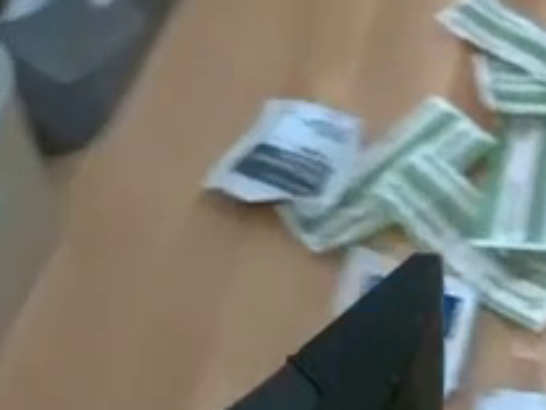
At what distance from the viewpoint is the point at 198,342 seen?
0.315 metres

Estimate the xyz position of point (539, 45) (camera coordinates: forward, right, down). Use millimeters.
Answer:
(367, 120, -72)

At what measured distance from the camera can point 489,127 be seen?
1.144 ft

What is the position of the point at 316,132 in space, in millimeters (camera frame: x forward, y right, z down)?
(354, 19, -30)

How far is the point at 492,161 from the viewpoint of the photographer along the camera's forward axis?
338 mm

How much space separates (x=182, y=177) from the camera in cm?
35.7

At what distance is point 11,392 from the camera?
31.5 cm

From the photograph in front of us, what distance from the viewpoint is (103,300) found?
33.0 cm

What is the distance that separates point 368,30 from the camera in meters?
0.390

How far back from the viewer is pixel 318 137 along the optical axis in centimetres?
35.2

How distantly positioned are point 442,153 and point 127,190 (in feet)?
0.411

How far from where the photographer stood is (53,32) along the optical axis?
0.326 m

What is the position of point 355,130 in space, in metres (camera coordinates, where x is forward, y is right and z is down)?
(0.353, 0.035, -0.031)
